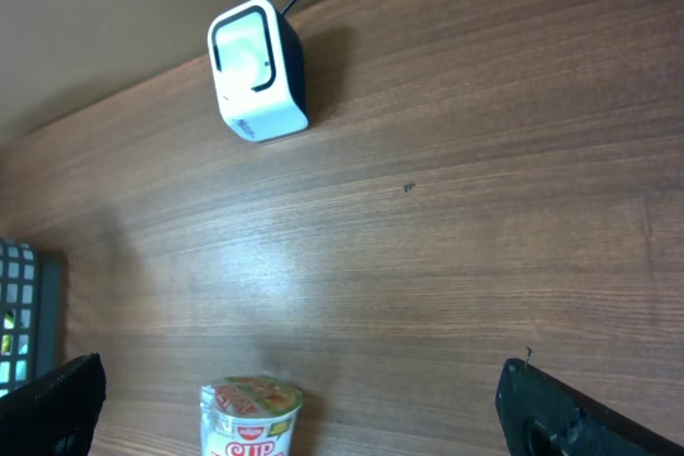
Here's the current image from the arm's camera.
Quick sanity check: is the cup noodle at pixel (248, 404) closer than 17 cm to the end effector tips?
No.

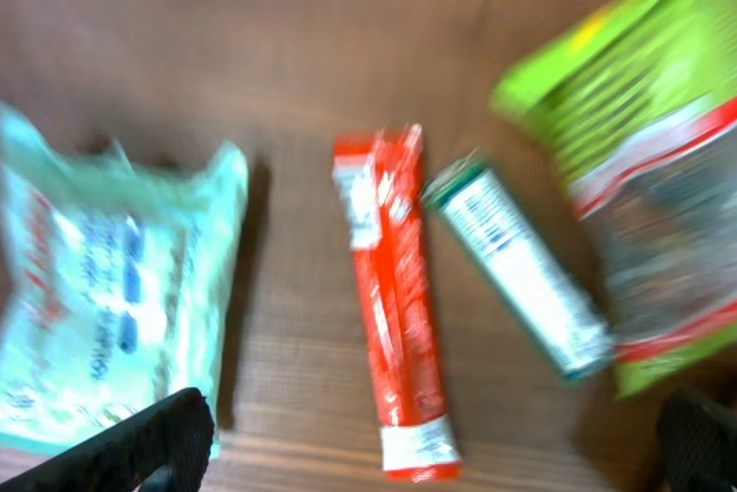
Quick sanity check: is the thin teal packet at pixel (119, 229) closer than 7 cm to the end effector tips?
No.

